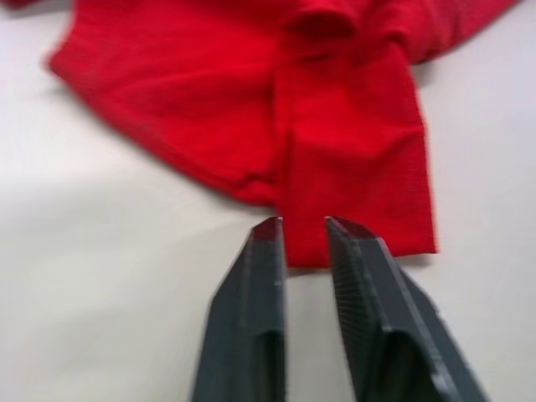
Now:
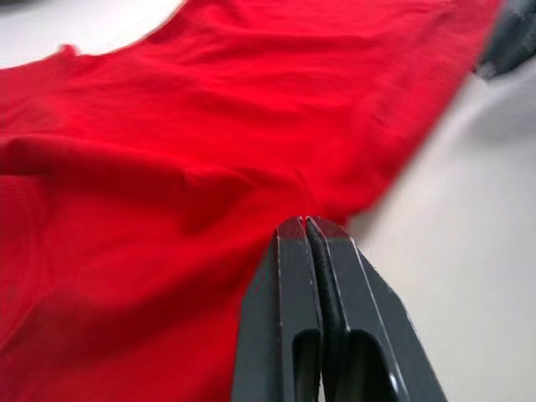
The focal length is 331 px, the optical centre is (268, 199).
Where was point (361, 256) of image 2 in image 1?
on the gripper
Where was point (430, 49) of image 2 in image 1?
out of view
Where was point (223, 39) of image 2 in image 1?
out of view
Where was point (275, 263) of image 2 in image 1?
on the gripper
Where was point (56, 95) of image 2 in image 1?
out of view
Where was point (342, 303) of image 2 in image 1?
on the gripper
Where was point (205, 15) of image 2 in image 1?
out of view
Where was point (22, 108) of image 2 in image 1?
out of view
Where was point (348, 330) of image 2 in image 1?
on the gripper
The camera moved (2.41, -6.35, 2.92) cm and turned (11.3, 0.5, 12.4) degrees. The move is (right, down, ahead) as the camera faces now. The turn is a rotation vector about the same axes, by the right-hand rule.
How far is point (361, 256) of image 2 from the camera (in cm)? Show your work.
Same point in image 1: it moves with the camera, so can't triangulate
Estimated depth ≈ 7.0 cm
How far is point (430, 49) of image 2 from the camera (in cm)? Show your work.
Same point in image 1: out of view, so can't triangulate
Estimated depth ≈ 22.4 cm
